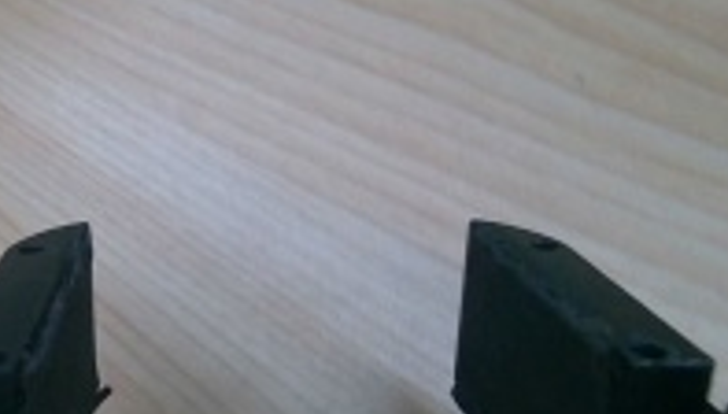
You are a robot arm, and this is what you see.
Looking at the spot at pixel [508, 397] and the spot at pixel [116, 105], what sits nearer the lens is the spot at pixel [508, 397].
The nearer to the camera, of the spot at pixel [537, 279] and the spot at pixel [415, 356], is the spot at pixel [537, 279].
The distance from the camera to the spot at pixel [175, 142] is 0.14 m.
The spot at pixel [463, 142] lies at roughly 0.15 m from the camera.
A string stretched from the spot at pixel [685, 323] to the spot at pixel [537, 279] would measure 0.06 m.
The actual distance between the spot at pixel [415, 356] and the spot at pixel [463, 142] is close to 0.04 m.
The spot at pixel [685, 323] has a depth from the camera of 0.13 m.
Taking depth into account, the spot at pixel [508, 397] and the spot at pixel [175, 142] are 0.08 m apart.
